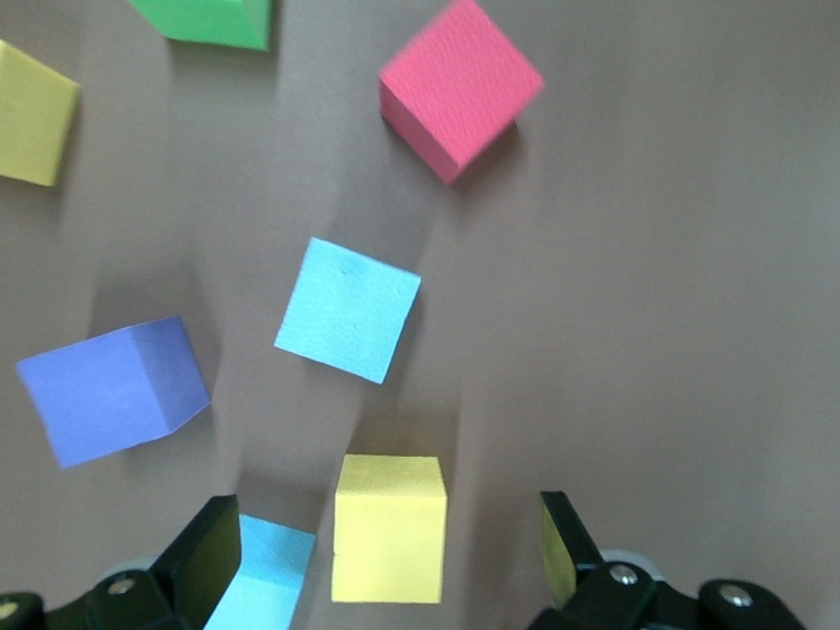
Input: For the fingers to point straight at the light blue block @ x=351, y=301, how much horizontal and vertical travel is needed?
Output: It needs 2.5 cm left and 5.6 cm up.
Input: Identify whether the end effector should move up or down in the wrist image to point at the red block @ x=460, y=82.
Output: Camera frame says up.
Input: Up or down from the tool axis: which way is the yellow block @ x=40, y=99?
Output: Shift up.
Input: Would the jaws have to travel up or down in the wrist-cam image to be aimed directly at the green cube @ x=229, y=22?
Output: Shift up.
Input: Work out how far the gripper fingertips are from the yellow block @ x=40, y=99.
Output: About 28.7 cm.
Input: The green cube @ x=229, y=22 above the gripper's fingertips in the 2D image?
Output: Yes.
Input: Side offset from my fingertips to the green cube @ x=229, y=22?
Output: 9.0 cm left or so.
